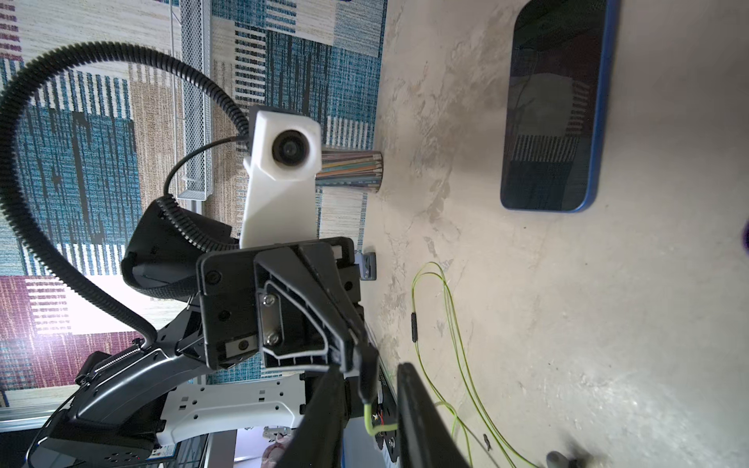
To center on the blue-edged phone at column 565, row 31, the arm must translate right.
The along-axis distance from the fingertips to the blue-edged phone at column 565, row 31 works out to 15.3 cm.
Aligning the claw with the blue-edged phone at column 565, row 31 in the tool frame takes 13.1 cm to the right and 12.2 cm up.
